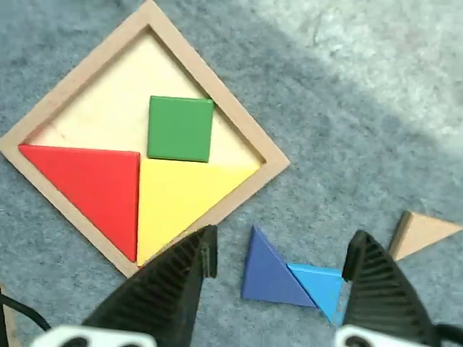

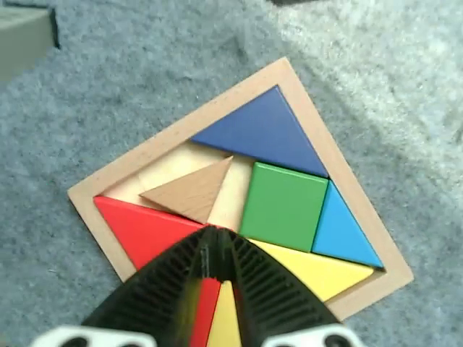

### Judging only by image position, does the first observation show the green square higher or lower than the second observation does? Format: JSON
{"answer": "higher"}

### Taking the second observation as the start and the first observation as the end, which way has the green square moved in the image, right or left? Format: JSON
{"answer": "left"}

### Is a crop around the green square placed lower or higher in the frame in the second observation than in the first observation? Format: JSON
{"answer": "lower"}

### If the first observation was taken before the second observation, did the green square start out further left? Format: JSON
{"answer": "yes"}

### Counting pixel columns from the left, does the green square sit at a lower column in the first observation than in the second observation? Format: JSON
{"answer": "yes"}

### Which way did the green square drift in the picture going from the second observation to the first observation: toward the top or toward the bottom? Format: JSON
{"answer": "toward the top"}

